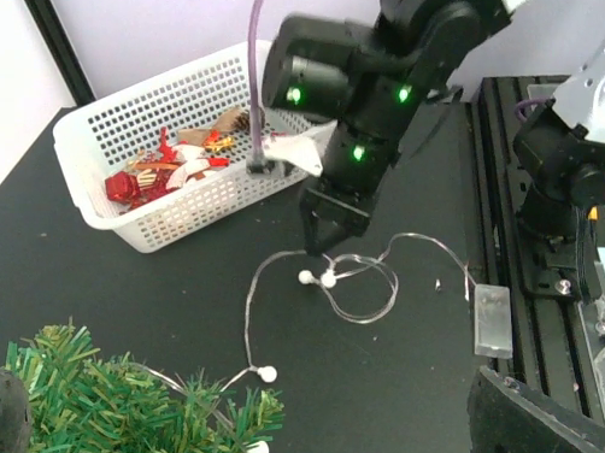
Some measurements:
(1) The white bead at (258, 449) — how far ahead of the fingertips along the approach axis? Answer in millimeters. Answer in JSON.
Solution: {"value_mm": 155}
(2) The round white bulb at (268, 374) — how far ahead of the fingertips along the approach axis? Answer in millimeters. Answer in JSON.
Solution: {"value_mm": 298}
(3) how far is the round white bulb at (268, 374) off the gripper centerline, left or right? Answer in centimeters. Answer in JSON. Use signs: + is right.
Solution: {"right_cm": 1.5}
